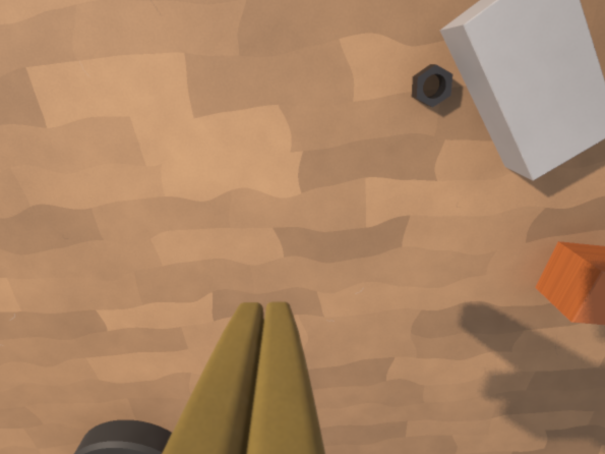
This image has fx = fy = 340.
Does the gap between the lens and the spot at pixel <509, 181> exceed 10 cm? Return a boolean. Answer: true
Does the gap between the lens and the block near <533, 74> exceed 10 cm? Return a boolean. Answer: true
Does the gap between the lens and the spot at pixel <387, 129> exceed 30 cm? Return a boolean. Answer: false
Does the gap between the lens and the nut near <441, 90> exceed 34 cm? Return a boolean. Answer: false
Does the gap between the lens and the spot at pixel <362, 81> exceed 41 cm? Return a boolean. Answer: false
